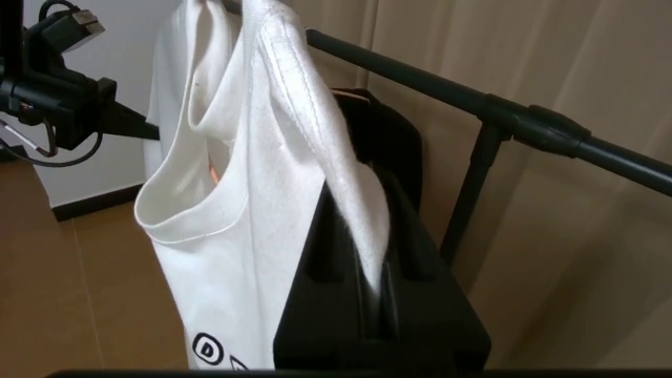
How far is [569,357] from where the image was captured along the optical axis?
0.682 metres

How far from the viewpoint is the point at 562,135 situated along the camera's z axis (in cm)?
30.0
